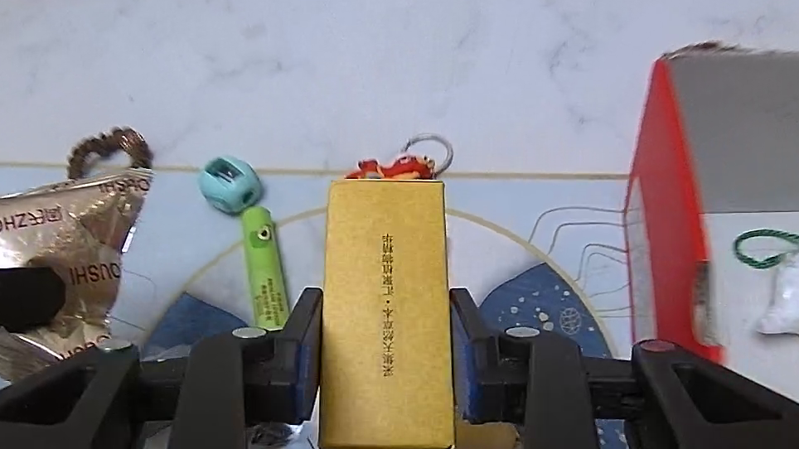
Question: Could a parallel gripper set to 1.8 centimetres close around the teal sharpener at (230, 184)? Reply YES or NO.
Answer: NO

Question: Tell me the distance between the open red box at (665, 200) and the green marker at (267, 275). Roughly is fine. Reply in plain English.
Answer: roughly 19 centimetres

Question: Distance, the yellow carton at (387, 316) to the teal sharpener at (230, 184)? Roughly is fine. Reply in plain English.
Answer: approx 23 centimetres

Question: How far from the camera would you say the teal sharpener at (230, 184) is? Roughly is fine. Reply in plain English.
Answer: Its depth is about 34 centimetres.

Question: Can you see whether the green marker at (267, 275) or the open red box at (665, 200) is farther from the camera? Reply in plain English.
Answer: The green marker, it's more distant.

